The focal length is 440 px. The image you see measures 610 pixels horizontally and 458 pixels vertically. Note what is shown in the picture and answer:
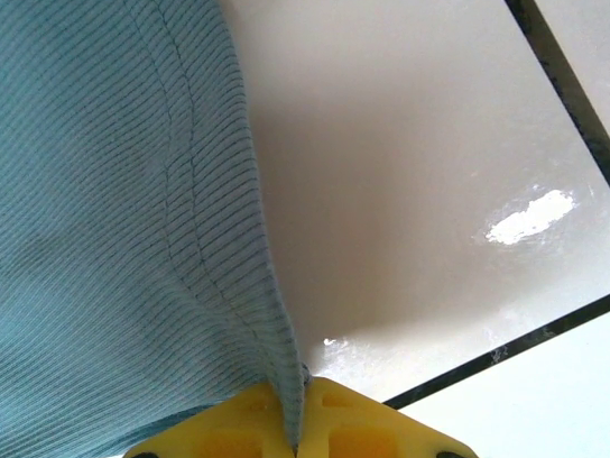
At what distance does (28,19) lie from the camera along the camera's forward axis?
0.305 ft

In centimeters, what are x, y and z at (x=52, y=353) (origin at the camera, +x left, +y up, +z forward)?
(6.7, -3.3, 11.2)

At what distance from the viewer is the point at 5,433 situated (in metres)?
0.12

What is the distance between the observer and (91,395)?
0.11m

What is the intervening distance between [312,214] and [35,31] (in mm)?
72

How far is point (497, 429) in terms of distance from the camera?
11.1cm

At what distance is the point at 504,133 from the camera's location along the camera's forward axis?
0.286ft

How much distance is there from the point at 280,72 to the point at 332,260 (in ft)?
0.14

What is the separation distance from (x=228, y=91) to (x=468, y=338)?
7.6cm

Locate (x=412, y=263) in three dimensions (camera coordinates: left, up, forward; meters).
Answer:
(-0.023, -0.008, 0.098)

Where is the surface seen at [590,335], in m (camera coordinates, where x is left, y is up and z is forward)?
(-0.063, -0.024, 0.100)

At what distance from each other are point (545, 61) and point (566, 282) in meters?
0.04

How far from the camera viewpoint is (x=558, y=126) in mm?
86

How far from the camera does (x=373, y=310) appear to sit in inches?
4.06

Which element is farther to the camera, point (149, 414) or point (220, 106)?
point (149, 414)

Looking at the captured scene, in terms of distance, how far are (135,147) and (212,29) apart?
0.03 m

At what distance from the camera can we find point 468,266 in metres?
0.10

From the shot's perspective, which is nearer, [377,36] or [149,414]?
[377,36]

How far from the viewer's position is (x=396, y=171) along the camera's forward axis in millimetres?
92
